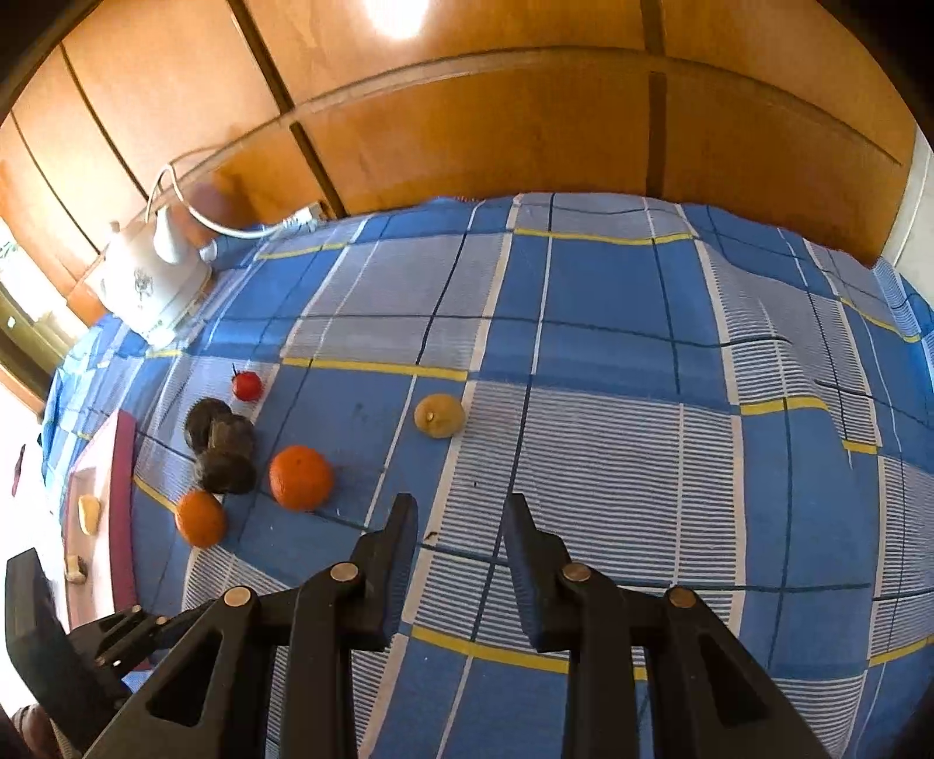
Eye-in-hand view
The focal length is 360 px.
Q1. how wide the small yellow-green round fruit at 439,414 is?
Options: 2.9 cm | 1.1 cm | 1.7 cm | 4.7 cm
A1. 2.9 cm

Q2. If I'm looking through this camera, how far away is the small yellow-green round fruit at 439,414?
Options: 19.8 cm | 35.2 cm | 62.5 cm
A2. 19.8 cm

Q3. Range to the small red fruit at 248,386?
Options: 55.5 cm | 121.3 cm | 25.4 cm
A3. 25.4 cm

